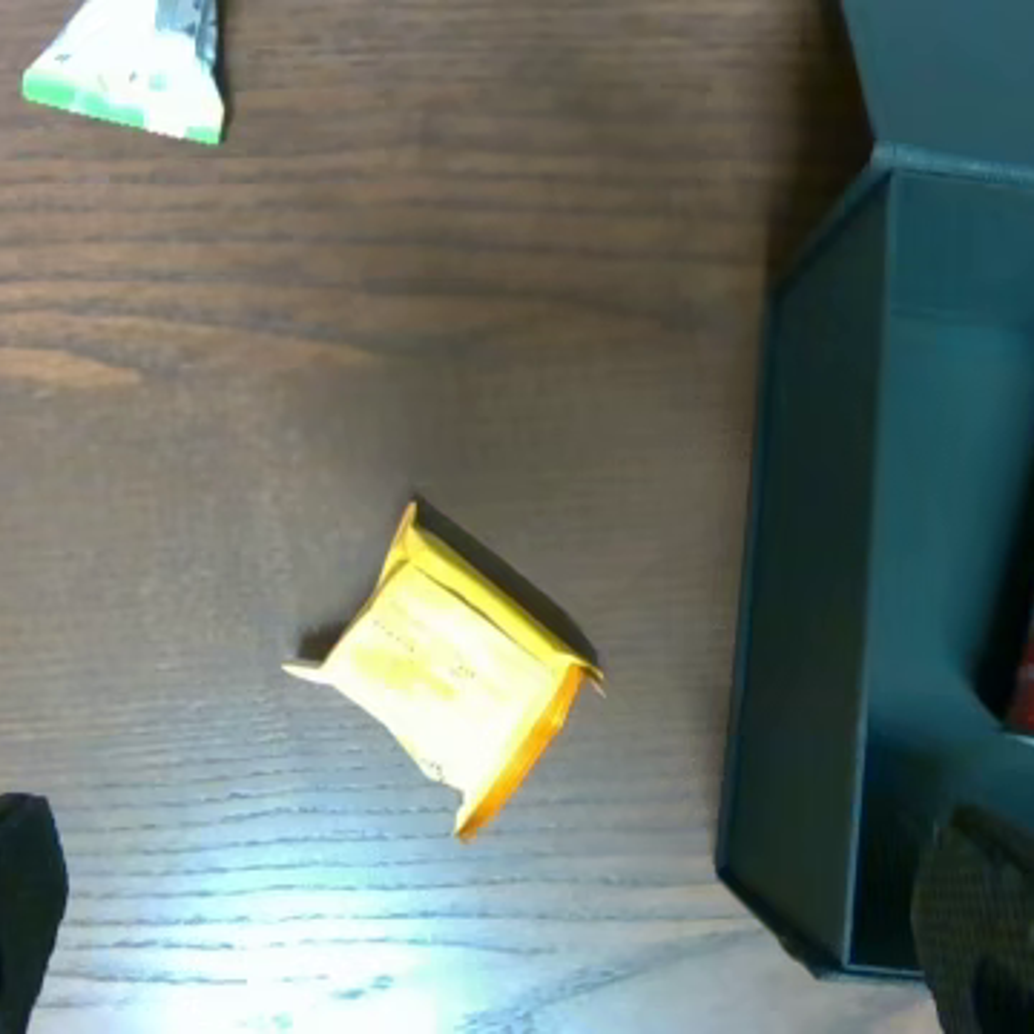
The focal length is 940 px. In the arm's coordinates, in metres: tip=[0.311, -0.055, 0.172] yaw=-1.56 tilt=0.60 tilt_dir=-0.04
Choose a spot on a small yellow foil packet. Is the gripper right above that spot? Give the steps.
Small yellow foil packet: at (449, 662)
Spot straight below the gripper: (457, 730)
Offset right in the picture ≈ -0.002 m
Offset up in the picture ≈ 0.018 m
Picture right, in the arm's axes = (cos(yaw), sin(yaw)) = (cos(-1.56), sin(-1.56)) = (0.011, -1.000)
Picture up, in the arm's axes = (-sin(yaw), cos(yaw)) = (1.000, 0.011)
Move = offset right × picture right + offset up × picture up = -0.002 × (0.011, -1.000) + 0.018 × (1.000, 0.011) = (0.018, 0.002) m
New position = tip + move = (0.311, -0.055) + (0.018, 0.002) = (0.329, -0.053) m
Distance to move = √(0.018² + 0.002²) = 0.018 m
Lined up (within 0.02 m)? 0.018 < 0.02, so yes
